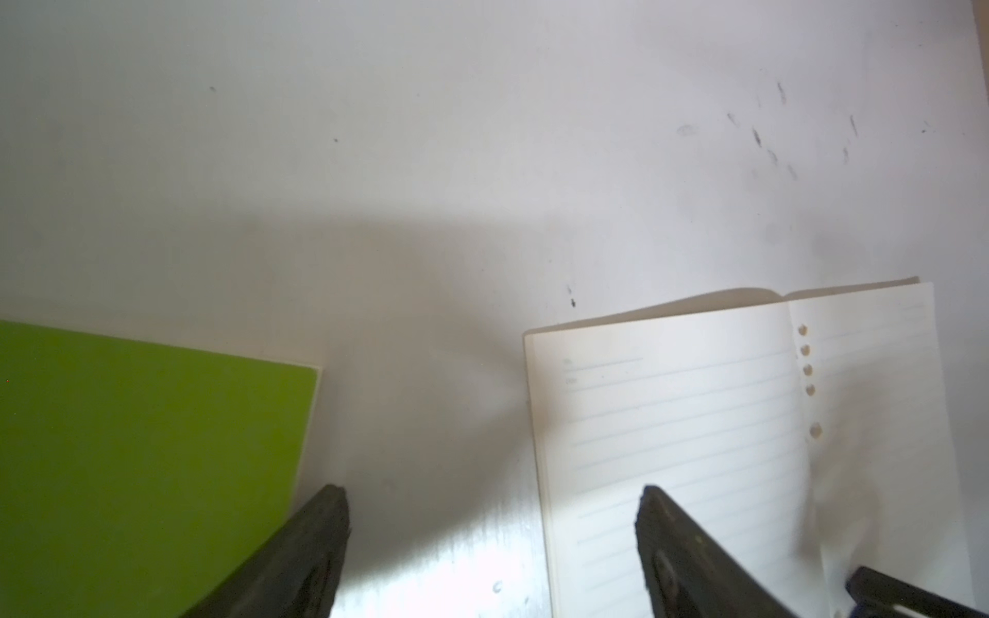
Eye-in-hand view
### how much do we shift the wrist sideways to center the fingers on the lined page at [667, 402]
Reply in plain English.
Maybe 7.2cm to the right.

### Camera distance of the green cover at [152, 439]? Reply in plain English.
Looks like 8.4cm.

### To get the tool pointing straight at the green cover at [152, 439], which way do I go and by how much? Reply in plain English.
8.3cm to the left and 2.3cm up in the gripper's frame.

### how much further does the gripper need to advance to be level with the notebook at [774, 410]
Reply in plain English.
6.4cm.

### Does the notebook at [774, 410] appear on the left or right relative to the tool tip? Reply in plain English.
Easy: right.

### Does the TCP fall short of the lined page at [667, 402] after 2cm along its heading? Write 1 for yes and 0 for no.
1

